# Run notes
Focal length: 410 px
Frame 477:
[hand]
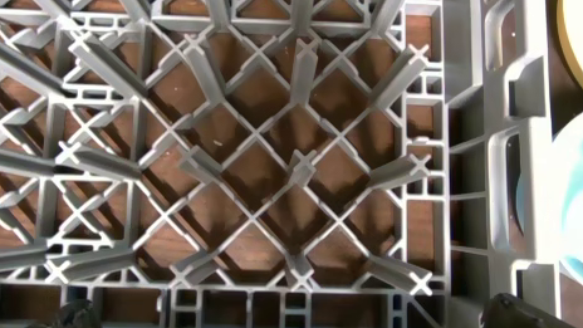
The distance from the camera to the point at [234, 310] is 10.2 inches.
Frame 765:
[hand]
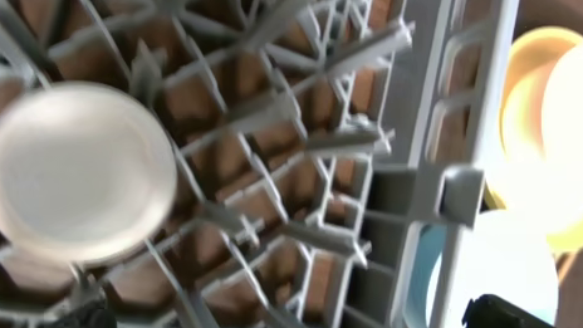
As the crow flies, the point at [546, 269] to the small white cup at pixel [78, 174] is 11.8 inches.
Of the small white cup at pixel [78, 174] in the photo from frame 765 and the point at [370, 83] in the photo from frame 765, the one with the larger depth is the point at [370, 83] in the photo from frame 765.
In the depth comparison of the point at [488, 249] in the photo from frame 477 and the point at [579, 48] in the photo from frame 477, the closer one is the point at [488, 249] in the photo from frame 477.
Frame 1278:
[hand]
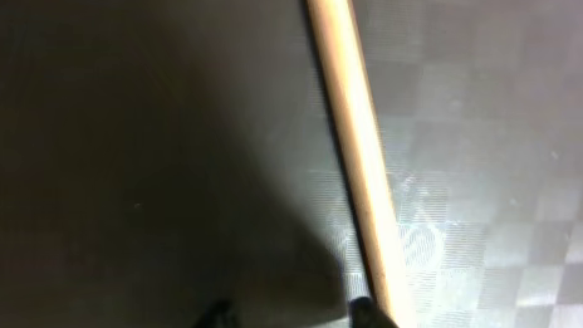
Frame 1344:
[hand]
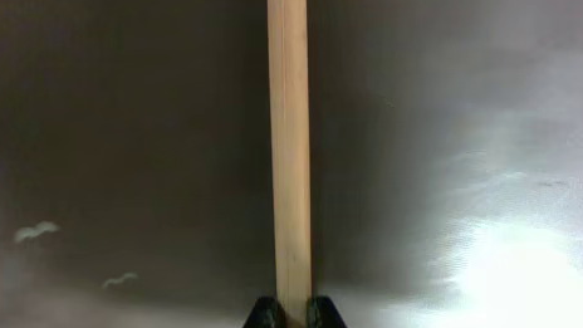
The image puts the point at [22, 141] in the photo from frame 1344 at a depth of 3.9 inches.
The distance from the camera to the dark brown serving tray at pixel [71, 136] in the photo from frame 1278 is 3.1 inches.
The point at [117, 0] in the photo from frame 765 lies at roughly 8.9 inches from the camera.
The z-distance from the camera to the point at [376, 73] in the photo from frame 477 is 11.2 inches.
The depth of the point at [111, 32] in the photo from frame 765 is 8.8 inches.
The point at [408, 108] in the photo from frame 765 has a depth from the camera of 10.2 inches.
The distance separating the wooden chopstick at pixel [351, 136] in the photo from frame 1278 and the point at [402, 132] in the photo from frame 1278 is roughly 0.5 inches.
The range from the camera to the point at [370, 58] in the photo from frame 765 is 8.9 inches.
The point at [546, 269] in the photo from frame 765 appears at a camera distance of 11.2 inches.
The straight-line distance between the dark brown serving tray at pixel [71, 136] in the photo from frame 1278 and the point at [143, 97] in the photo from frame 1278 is 0.6 inches.
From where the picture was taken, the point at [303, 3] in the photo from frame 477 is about 9.6 inches away.
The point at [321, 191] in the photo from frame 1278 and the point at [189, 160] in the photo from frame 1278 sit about 1.2 inches from each other.
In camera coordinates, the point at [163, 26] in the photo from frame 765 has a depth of 9.2 inches.
